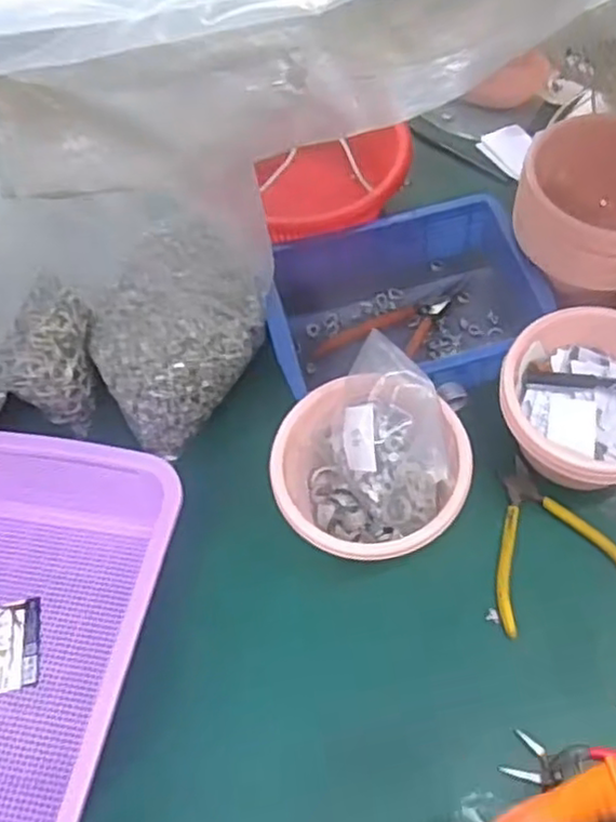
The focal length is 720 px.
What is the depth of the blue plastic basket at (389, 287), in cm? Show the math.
Endpoints: (272, 347), (541, 274)
Actual span ≈ 26.5 cm
Apparent span = √((541 − 272)² + (347 − 274)²) = 279 px
Depth = focal length × actual span ÷ apparent span = 720 × 26.5 ÷ 279 = 68.4 cm
